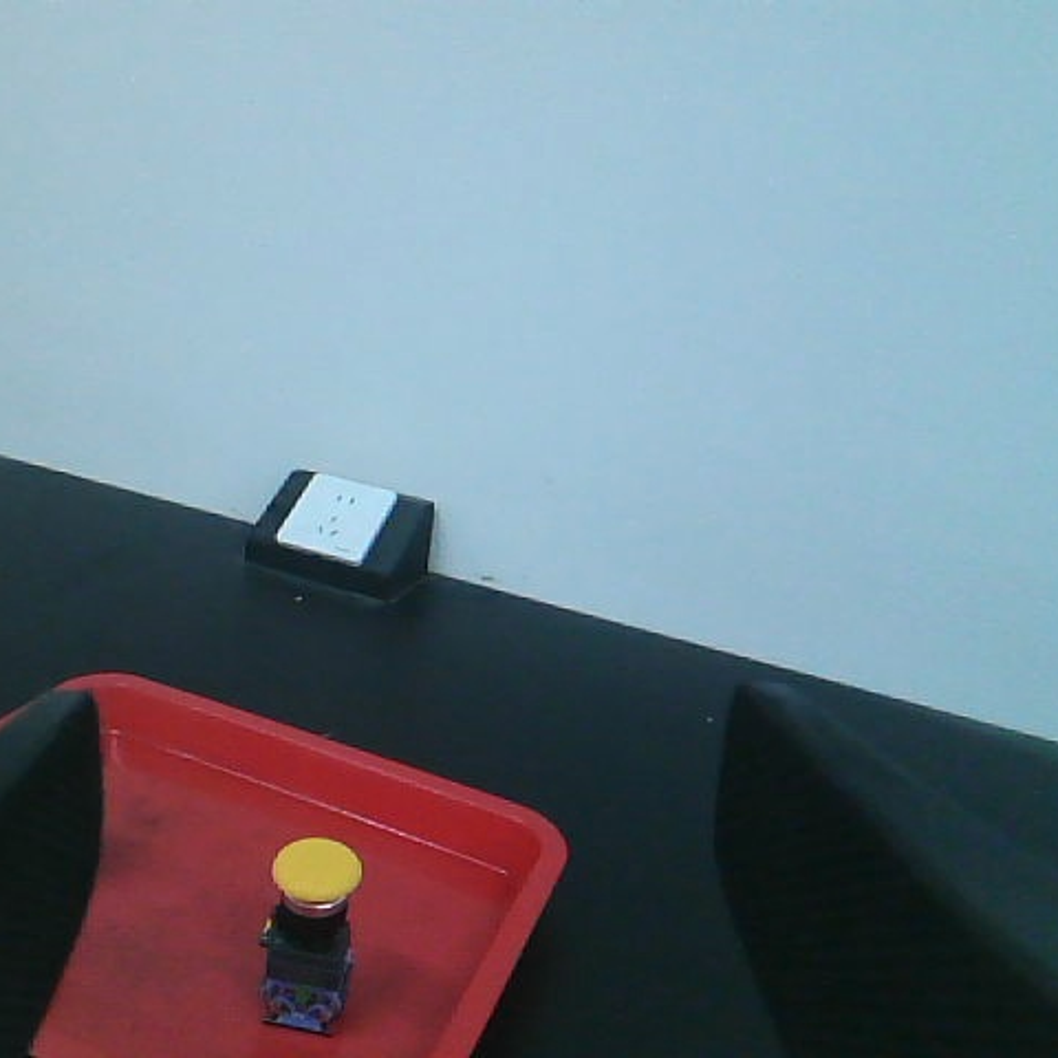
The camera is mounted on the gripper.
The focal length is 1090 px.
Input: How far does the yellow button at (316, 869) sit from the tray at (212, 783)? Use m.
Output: 0.198 meters
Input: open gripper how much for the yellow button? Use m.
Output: 0.039 meters
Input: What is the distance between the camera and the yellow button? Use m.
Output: 0.477 meters
